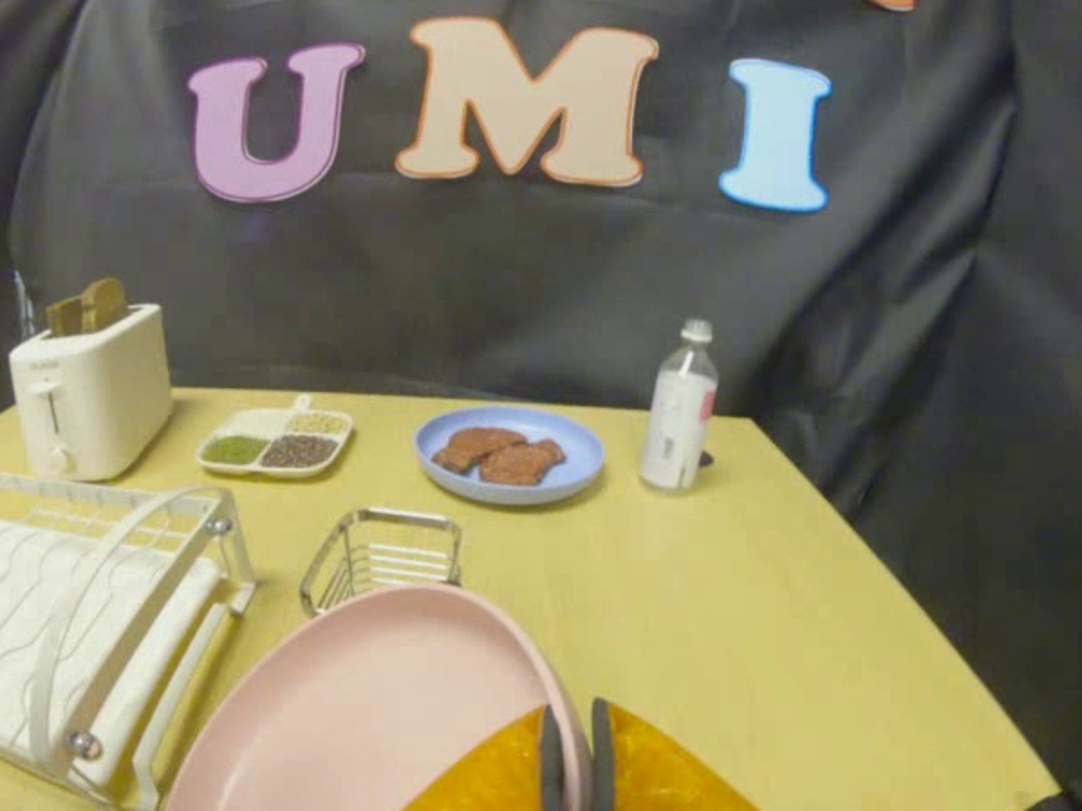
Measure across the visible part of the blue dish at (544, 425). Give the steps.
Physical span ~ 20.5 cm
Edge pixels: (416, 456), (604, 456)
Apparent span = 604 - 416 = 188 px
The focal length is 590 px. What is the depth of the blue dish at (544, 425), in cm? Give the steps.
Depth = focal length * physical span / apparent span = 590 * 20.5 / 188 = 64.3 cm
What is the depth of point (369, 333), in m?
0.82
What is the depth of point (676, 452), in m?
0.60
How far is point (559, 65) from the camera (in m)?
0.63
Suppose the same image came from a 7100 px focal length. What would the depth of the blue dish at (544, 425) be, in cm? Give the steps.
Depth = focal length * physical span / apparent span = 7100 * 20.5 / 188 = 774.2 cm
